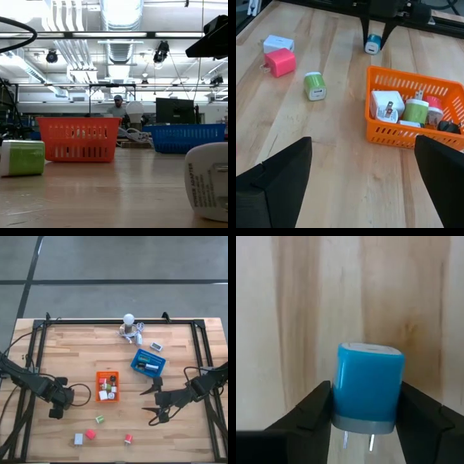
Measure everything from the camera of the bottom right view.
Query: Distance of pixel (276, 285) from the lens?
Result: 0.102 m
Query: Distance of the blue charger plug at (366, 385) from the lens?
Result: 0.078 m
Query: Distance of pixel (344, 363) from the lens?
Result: 0.078 m
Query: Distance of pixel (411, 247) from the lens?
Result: 0.097 m
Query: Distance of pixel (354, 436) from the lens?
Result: 0.114 m
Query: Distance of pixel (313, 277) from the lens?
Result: 0.101 m
